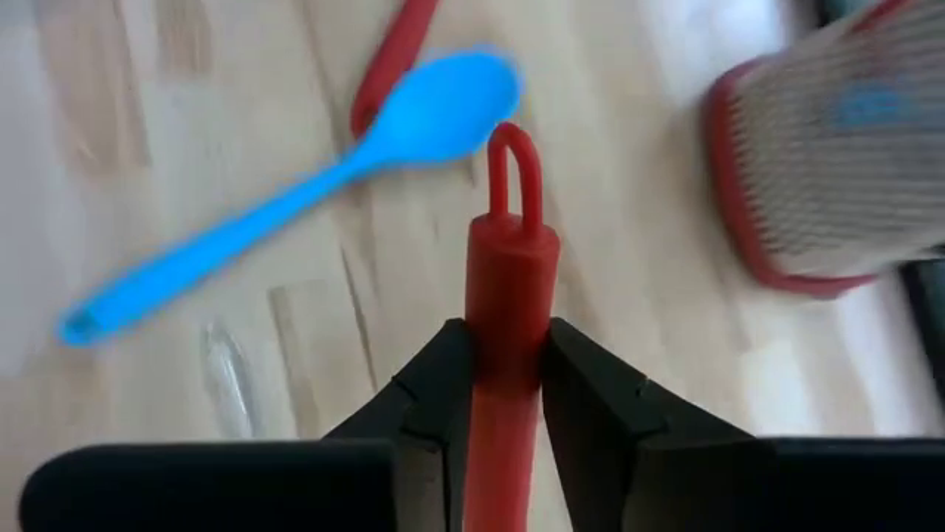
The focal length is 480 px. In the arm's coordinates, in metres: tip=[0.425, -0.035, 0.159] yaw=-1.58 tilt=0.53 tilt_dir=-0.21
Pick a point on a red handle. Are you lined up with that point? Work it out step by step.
Red handle: at (507, 319)
Going straight down, the gripper lands at: (517, 347)
Error right in the picture ≈ -0.006 m
Error up in the picture ≈ 0.006 m
Picture right, in the arm's axes = (cos(yaw), sin(yaw)) = (cos(-1.58), sin(-1.58)) = (-0.009, -1.000)
Picture up, in the arm's axes = (-sin(yaw), cos(yaw)) = (1.000, -0.009)
Move = error right × picture right + error up × picture up = -0.006 × (-0.009, -1.000) + 0.006 × (1.000, -0.009) = (0.006, 0.006) m
New position = tip + move = (0.425, -0.035) + (0.006, 0.006) = (0.431, -0.029) m
Length of the move = √(0.006² + 0.006²) = 0.008 m
Lined up (within 0.02 m)? 0.008 < 0.02, so yes
